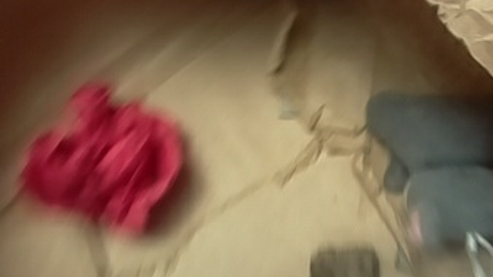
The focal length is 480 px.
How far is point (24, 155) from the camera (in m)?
0.208
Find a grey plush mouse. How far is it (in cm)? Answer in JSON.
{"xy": [455, 201], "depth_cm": 15.8}
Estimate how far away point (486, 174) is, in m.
0.161
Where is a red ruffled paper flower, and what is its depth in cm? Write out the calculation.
Position in the image: (108, 168)
Edges: (49, 131), (166, 192)
Apparent size = √((166 - 49)² + (192 - 131)²) = 132 px
Physical size ≈ 4.9 cm
Distance = focal length × physical size / apparent size = 480 × 4.9 / 132 = 17.8 cm
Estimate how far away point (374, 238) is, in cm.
19.3
